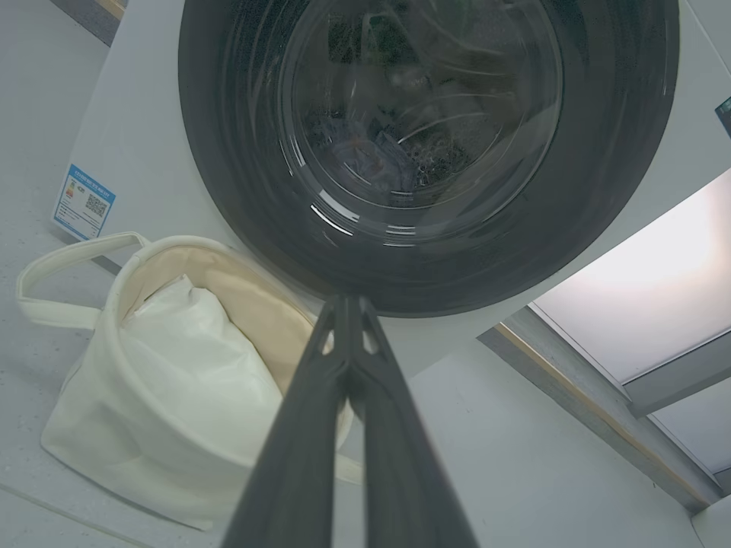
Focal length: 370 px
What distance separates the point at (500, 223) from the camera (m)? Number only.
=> 0.458
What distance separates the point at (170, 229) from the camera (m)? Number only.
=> 0.529
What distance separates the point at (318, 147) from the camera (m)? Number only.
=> 0.470
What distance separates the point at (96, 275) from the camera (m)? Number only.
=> 0.571
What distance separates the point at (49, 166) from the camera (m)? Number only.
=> 0.644
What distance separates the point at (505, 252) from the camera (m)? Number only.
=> 0.458
